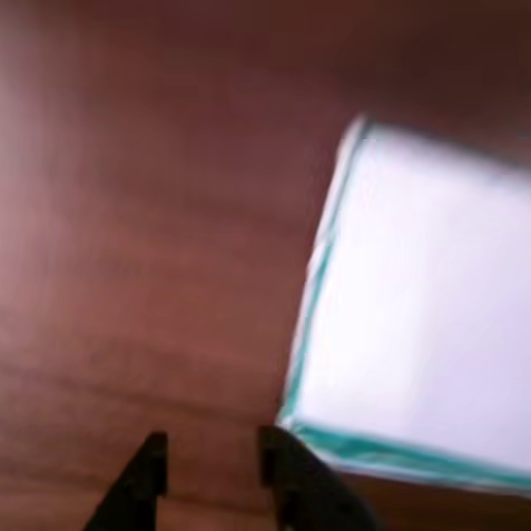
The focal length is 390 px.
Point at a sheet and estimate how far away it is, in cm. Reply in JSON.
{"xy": [445, 320], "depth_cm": 20.7}
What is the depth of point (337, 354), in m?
0.199
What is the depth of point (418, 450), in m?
0.200
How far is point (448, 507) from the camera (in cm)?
19.9
